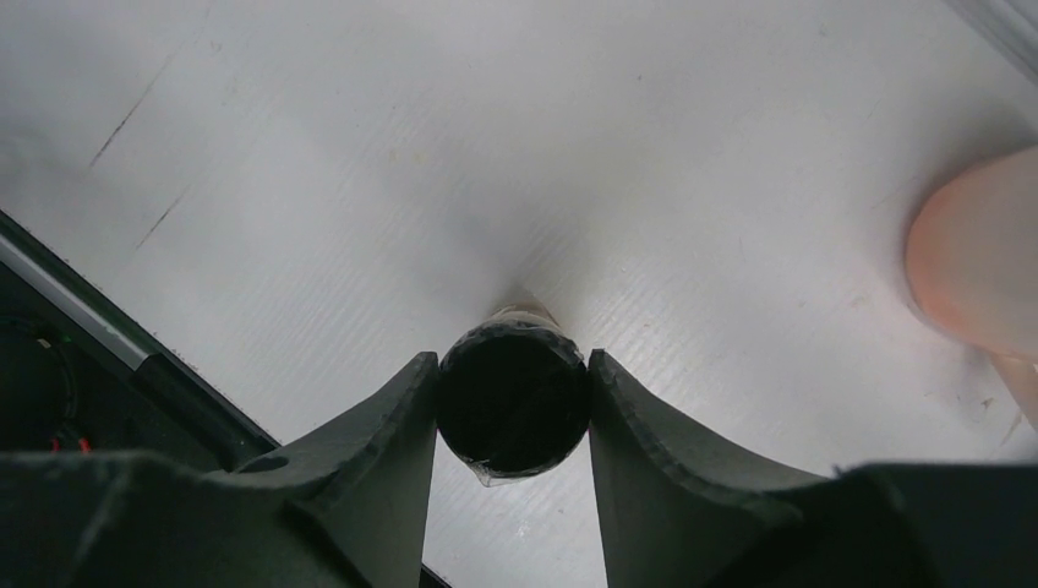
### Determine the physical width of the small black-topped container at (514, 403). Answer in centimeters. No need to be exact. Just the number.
4

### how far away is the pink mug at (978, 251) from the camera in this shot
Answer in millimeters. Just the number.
194

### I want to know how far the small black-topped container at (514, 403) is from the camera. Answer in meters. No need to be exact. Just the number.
0.13

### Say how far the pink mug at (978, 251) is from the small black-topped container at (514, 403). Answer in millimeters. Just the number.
187

